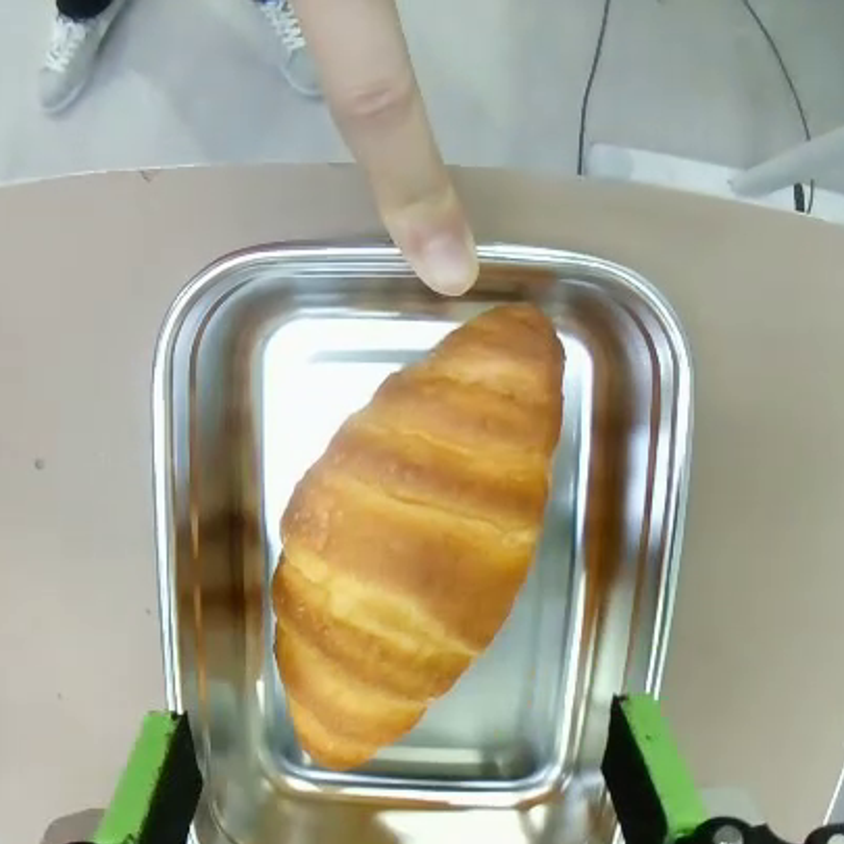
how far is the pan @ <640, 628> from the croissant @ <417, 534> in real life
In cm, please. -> That's roughly 6.3cm.
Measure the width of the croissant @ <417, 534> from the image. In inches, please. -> The croissant @ <417, 534>: about 2.5in.
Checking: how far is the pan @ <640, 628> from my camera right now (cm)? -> It's 18.5cm away.
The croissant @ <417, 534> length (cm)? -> I'd guess 12.5cm.
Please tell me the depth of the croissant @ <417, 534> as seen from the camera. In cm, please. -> Close to 18.4cm.
